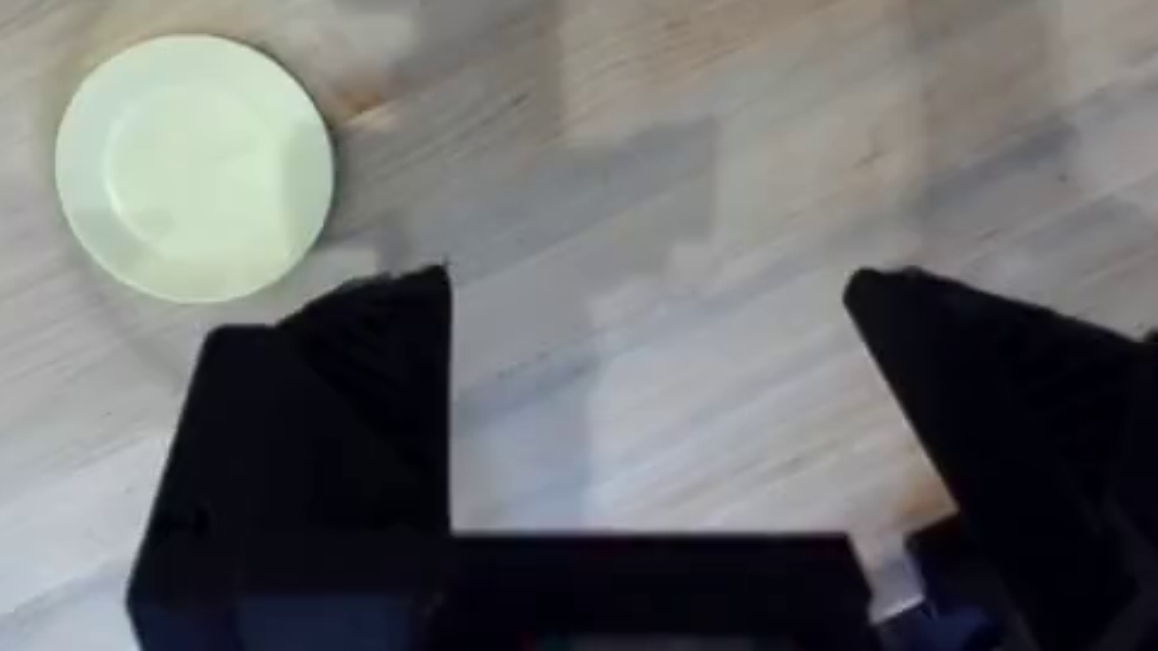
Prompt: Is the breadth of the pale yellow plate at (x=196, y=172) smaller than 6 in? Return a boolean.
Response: True

